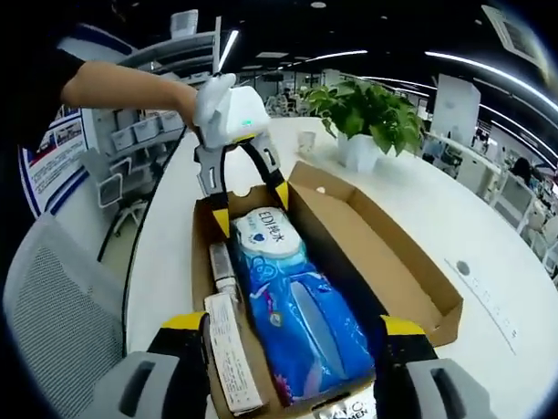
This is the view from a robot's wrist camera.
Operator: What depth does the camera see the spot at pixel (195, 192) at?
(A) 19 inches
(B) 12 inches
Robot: (A) 19 inches
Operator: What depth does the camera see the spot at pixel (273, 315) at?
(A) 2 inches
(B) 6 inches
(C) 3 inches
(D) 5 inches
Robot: (B) 6 inches
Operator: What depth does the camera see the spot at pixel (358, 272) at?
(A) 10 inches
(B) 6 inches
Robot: (B) 6 inches
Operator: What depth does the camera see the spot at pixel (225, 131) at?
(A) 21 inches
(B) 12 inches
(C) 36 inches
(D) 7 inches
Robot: (D) 7 inches
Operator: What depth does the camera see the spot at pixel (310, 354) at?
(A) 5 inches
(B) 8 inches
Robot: (A) 5 inches
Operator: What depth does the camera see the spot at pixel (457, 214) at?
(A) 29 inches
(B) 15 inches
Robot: (B) 15 inches
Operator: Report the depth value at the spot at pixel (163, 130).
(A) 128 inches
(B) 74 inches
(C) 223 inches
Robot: (B) 74 inches
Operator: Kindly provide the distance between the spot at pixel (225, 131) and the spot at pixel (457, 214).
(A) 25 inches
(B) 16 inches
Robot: (A) 25 inches
